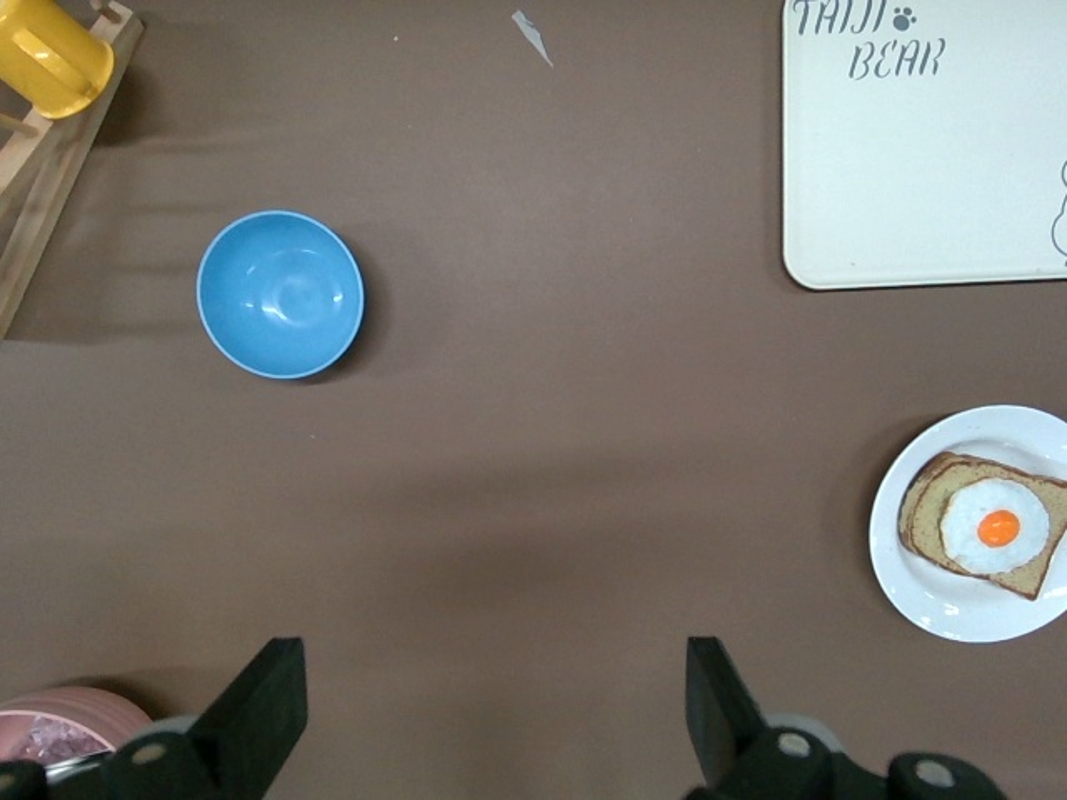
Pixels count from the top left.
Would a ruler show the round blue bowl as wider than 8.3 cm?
yes

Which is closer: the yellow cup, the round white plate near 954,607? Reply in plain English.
Closer: the yellow cup

